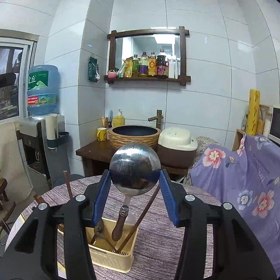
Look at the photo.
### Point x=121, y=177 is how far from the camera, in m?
Approximately 0.117 m

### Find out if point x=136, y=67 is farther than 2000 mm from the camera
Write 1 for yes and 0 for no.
0

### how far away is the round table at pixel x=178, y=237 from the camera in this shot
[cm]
Approximately 30.9 cm

